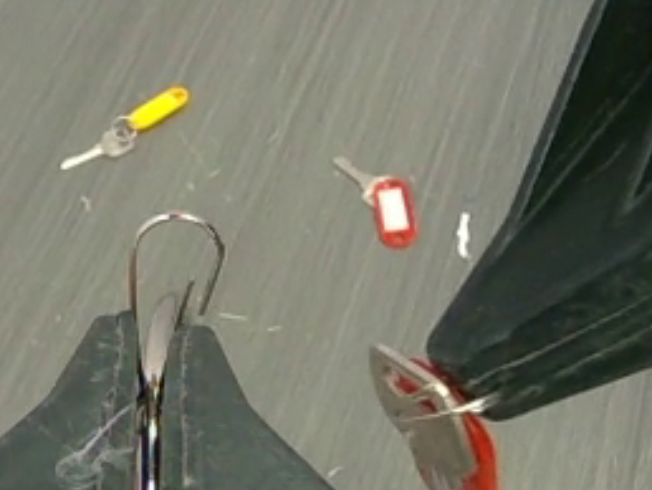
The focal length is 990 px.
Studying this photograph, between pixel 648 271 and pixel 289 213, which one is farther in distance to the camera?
pixel 289 213

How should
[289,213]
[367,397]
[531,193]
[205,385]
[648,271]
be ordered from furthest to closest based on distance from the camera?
[289,213], [367,397], [531,193], [648,271], [205,385]

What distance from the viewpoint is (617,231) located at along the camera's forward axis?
149mm

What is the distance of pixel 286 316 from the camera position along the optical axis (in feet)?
1.976

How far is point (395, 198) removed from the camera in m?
0.638

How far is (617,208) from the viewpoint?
0.499ft

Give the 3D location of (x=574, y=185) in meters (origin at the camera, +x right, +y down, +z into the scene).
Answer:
(0.039, -0.010, 0.166)

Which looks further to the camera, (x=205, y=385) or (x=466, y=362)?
(x=466, y=362)

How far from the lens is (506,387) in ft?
0.516

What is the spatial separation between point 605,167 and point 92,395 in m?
0.094

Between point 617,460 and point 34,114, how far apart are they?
443 mm

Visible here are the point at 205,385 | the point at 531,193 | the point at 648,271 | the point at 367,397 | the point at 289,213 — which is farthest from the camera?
the point at 289,213

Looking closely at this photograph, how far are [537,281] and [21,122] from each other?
1.983 feet

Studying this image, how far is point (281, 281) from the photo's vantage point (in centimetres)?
61.5

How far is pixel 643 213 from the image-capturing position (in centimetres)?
14.8

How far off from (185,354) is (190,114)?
58.1 cm

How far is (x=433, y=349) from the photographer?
6.46 inches

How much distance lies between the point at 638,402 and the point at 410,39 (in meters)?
0.294

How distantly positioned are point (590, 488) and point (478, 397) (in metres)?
0.412

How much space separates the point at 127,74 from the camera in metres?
0.714

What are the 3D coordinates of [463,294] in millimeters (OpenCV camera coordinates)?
(22, 8, 168)

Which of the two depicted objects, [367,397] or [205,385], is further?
[367,397]

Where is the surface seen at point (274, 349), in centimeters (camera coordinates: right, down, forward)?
(-3.2, 6.2, 59.1)
